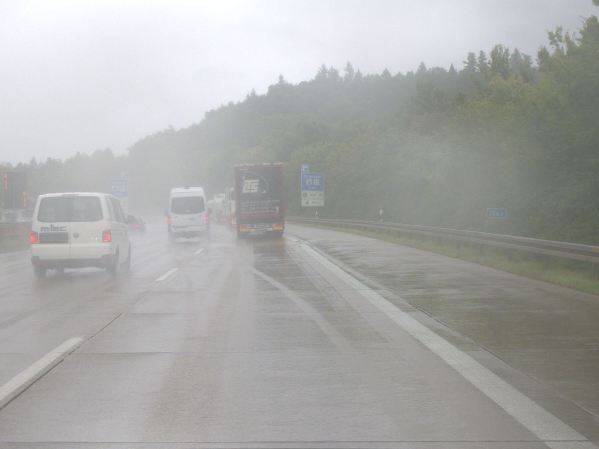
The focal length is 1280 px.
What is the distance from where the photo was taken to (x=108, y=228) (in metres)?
27.2

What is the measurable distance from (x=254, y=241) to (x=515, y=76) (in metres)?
15.8

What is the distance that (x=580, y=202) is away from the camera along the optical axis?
4188 centimetres

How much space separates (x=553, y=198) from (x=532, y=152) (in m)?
3.30

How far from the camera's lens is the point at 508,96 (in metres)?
64.0

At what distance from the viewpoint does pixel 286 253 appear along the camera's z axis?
67.1 metres

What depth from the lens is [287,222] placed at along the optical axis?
6716cm

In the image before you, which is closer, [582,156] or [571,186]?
[582,156]

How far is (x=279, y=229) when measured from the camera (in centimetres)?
6713

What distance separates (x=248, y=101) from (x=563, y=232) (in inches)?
1069

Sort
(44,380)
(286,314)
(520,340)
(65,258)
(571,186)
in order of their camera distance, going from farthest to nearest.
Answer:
(286,314) → (571,186) → (520,340) → (65,258) → (44,380)

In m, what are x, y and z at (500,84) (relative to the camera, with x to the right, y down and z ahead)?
(9.96, -6.91, 63.77)

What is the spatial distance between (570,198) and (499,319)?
10.4 metres

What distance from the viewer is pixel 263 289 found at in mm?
66935

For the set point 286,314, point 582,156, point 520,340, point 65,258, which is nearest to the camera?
point 65,258

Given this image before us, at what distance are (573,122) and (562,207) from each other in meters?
4.00

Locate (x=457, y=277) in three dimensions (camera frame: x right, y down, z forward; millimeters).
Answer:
(4454, 1479, 36284)

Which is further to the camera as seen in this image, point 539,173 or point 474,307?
point 539,173

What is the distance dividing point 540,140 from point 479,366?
125 ft

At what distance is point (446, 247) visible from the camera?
41205mm

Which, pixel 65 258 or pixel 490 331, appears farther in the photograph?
pixel 490 331

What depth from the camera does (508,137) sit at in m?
58.1

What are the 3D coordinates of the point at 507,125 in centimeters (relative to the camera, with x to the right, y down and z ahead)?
(975, -460, 6019)
